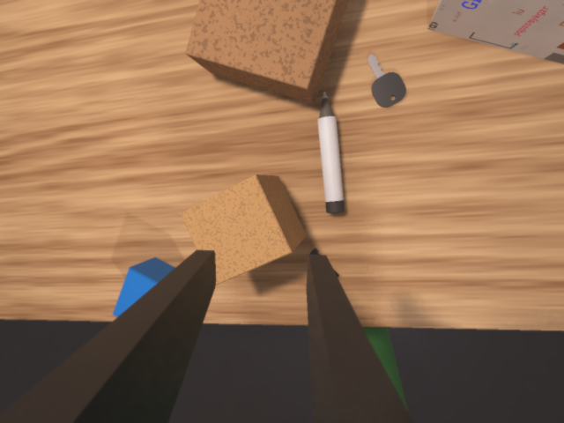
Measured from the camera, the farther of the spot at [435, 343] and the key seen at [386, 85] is the spot at [435, 343].
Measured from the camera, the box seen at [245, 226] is 22.1 cm away.
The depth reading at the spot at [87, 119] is 31.9 cm.
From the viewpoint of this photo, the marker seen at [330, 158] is 25.9 cm away.
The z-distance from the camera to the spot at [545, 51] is 22.6 cm.
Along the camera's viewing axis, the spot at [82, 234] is 33.3 cm out.
